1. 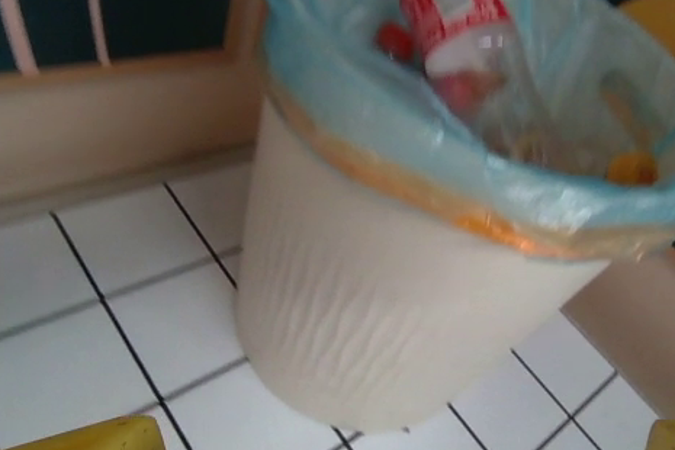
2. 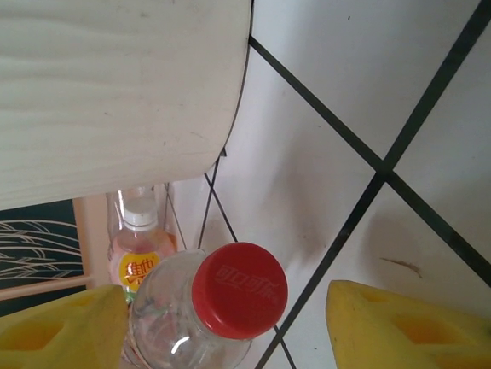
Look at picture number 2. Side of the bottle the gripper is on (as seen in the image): right
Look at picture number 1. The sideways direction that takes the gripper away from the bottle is left.
